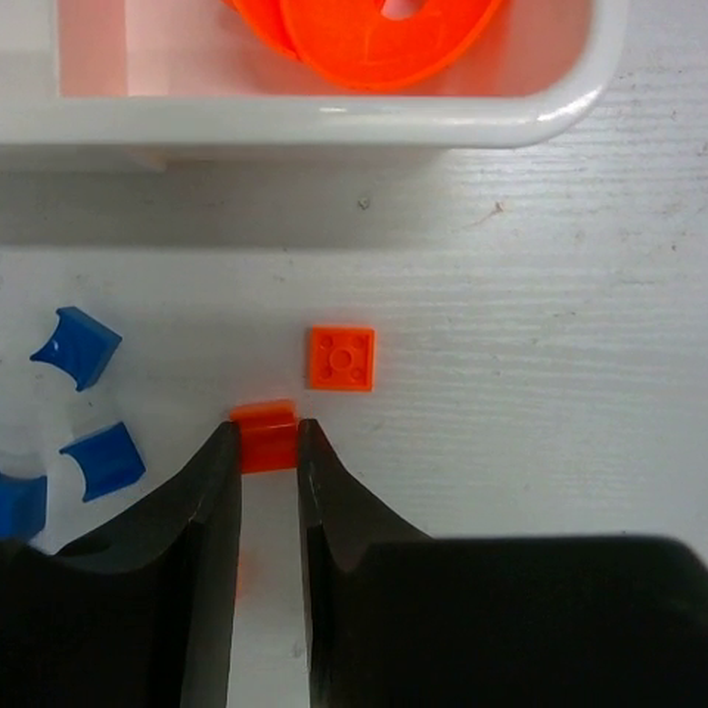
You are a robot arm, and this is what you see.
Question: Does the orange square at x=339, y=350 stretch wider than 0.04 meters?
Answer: No.

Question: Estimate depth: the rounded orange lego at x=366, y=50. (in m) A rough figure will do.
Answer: ~0.12 meters.

